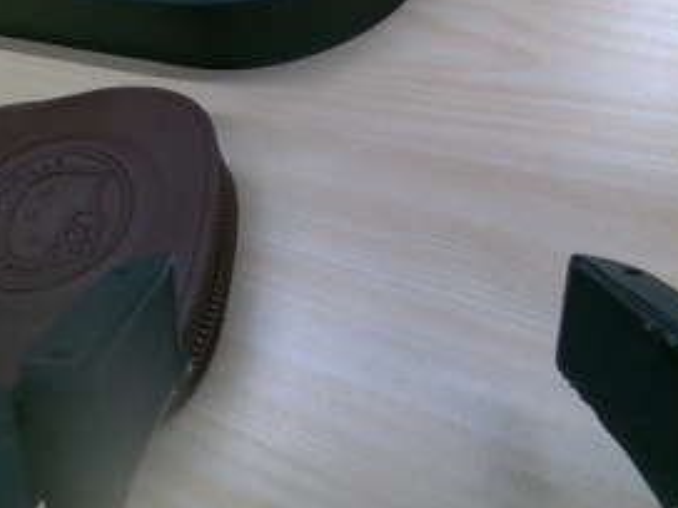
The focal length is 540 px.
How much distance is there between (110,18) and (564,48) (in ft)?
0.560

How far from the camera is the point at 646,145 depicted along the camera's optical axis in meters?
0.171

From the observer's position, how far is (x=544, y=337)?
0.144m

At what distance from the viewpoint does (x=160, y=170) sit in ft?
0.502

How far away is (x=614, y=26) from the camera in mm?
199

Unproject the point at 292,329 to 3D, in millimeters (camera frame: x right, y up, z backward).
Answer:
(-13, -21, -153)

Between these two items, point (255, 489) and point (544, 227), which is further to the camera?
point (544, 227)

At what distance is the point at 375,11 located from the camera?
0.687 ft

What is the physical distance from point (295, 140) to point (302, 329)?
0.071 m

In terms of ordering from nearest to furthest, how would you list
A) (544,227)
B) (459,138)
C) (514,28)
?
(544,227), (459,138), (514,28)

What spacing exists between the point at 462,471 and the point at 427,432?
1.2cm

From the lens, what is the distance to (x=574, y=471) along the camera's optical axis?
12.7cm

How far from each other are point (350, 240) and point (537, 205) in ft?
0.187

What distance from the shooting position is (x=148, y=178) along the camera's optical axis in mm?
152

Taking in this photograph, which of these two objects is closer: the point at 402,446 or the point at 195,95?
the point at 402,446

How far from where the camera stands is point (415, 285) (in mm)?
155

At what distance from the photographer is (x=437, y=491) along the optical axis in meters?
0.128

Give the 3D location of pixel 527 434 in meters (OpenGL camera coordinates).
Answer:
(0.045, -0.044, -0.132)

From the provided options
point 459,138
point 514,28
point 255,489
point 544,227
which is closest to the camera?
point 255,489

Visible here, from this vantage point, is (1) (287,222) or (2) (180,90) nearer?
(1) (287,222)

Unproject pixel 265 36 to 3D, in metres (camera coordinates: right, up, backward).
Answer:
(-0.027, 0.080, -0.197)

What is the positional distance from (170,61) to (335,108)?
74 millimetres

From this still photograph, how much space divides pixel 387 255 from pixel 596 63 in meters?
0.105
